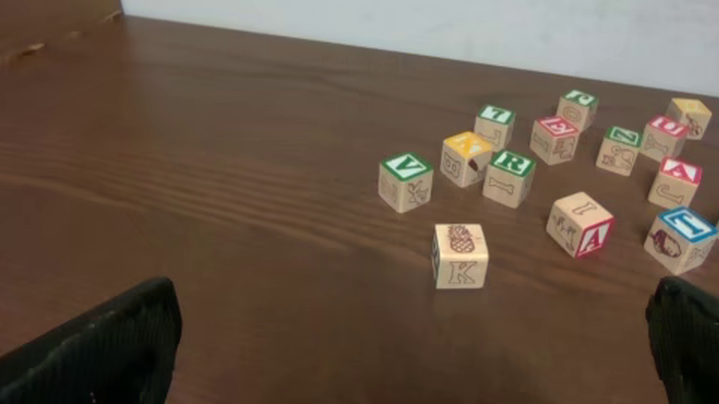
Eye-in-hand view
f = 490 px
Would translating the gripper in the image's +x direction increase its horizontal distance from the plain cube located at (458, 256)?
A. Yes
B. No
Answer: B
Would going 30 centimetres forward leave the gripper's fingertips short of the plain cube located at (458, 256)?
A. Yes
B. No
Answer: B
